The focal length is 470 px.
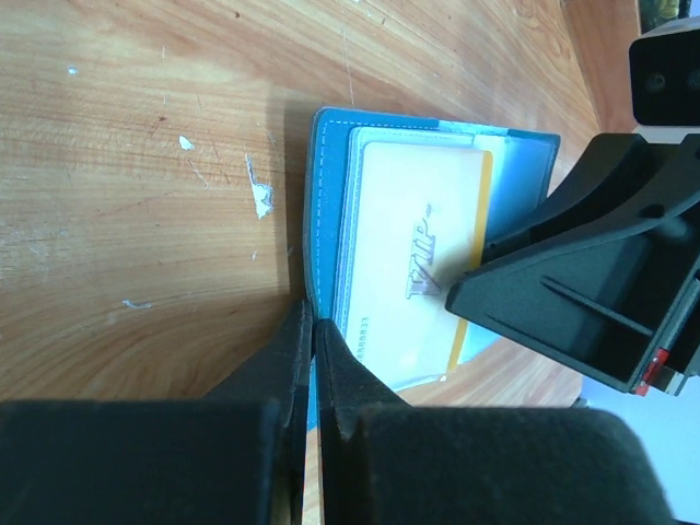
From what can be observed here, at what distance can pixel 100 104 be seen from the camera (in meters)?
0.09

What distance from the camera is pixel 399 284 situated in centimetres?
16.8

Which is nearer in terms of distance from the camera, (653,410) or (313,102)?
(313,102)

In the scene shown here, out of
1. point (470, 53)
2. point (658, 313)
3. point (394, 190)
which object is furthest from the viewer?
point (470, 53)

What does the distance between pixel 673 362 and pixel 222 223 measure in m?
0.17

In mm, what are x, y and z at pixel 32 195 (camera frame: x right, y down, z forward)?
(-60, -13, 84)

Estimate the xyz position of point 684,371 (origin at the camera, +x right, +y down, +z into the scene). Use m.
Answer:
(0.124, 0.040, 0.182)

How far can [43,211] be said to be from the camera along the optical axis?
86 millimetres

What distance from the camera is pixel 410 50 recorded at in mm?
194

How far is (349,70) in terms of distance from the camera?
0.531ft

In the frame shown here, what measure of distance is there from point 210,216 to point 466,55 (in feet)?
0.58

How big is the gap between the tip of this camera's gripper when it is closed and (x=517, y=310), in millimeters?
72

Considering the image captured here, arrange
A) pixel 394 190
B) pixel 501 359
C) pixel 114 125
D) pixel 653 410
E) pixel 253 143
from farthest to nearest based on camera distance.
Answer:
pixel 653 410 → pixel 501 359 → pixel 394 190 → pixel 253 143 → pixel 114 125

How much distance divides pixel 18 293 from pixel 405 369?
134 mm

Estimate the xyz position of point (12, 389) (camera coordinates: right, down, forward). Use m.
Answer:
(-0.064, 0.024, 0.085)

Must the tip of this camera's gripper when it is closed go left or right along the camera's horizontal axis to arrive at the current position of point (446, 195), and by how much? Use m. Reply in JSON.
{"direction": "right", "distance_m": 0.045}

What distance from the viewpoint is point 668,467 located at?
688 mm

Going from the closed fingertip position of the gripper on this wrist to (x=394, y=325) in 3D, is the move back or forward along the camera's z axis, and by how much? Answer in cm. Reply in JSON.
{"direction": "forward", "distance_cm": 2.3}

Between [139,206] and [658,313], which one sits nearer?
[139,206]

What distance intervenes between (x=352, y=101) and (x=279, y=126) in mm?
39

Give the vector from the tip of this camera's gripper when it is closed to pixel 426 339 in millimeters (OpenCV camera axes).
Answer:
(40, 10, 37)

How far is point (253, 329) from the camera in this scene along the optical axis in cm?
13.7

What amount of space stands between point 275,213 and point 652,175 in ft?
0.54

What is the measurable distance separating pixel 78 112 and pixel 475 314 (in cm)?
12.9

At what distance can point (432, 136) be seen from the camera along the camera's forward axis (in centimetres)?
16.0

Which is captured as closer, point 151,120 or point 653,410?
point 151,120

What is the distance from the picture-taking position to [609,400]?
728mm
